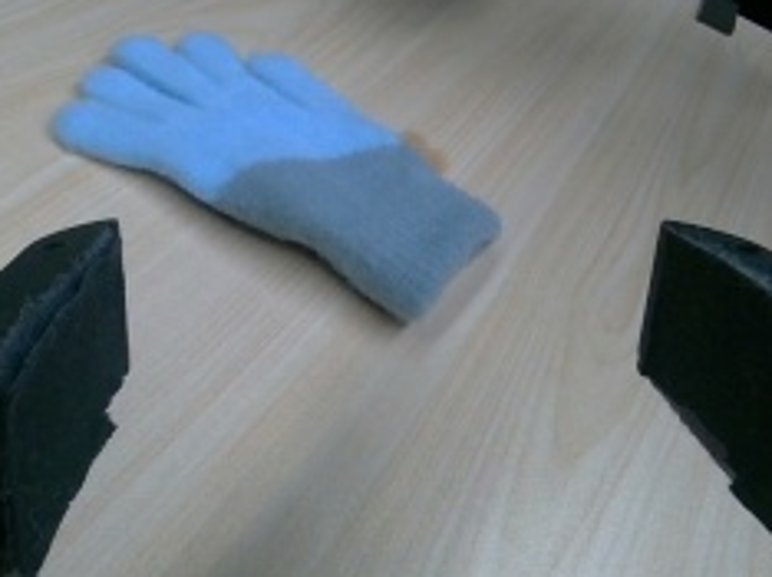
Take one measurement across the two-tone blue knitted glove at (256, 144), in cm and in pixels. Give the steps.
Real size ≈ 13.2 cm
Edges: (104, 65), (473, 257)
Size in pixels = √((473 − 104)² + (257 − 65)²) = 416 px
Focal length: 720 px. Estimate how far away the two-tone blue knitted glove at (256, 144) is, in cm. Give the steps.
Depth = focal length × real size ÷ size in pixels = 720 × 13.2 ÷ 416 = 22.8 cm
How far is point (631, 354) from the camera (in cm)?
21.4
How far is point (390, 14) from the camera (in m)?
0.317
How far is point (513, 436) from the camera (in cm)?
18.4
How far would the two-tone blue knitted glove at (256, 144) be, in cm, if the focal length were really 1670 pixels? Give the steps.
Depth = focal length × real size ÷ size in pixels = 1670 × 13.2 ÷ 416 = 53.0 cm
